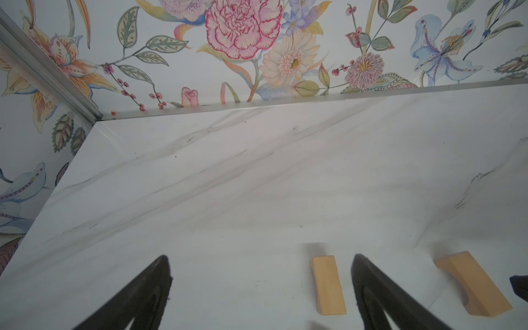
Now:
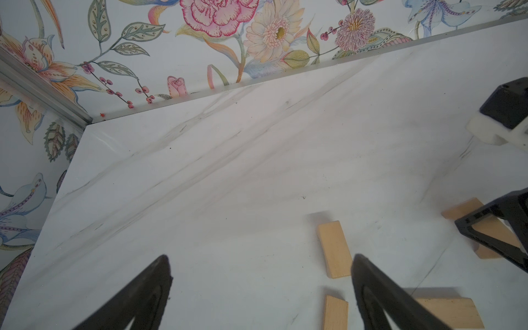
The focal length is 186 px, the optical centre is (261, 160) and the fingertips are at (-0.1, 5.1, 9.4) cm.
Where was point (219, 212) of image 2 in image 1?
[216, 229]
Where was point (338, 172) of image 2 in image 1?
[337, 205]
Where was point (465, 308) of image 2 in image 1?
out of view
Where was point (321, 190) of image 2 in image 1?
[318, 221]
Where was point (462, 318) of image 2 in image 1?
out of view
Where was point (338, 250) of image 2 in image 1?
[330, 285]
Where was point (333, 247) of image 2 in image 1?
[326, 281]
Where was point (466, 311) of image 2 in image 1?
out of view
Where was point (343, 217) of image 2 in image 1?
[338, 252]
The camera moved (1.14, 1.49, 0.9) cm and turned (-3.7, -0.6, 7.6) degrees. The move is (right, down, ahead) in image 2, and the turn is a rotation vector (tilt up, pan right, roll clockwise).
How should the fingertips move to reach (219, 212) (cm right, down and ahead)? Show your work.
Same point in image 1: (216, 229)
Lens distortion: small
Corrected for the turn = (216, 229) rotated by (3.7, 0.6, -7.6) degrees = (228, 221)
Shift in x = 228 - 219 = 9 px, too small to triangulate
Depth ≈ 31.0 cm
Right of the camera ≈ -6.9 cm
Down from the camera ≈ 8.2 cm
From the fingertips = (right, down, depth) - fingertips = (-6.9, 8.2, 31.0) - (-0.1, 5.1, 9.4) = (-6.8, 3.1, 21.6) cm
Between the fingers? no
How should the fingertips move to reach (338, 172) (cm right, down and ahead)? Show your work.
Same point in image 1: (337, 205)
Lens distortion: small, but non-square pixels can throw off triangulation
Depth ≈ 31.1 cm
Right of the camera ≈ 13.0 cm
Down from the camera ≈ 1.8 cm
From the fingertips = (right, down, depth) - fingertips = (13.0, 1.8, 31.1) - (-0.1, 5.1, 9.4) = (13.1, -3.3, 21.7) cm
Between the fingers? no
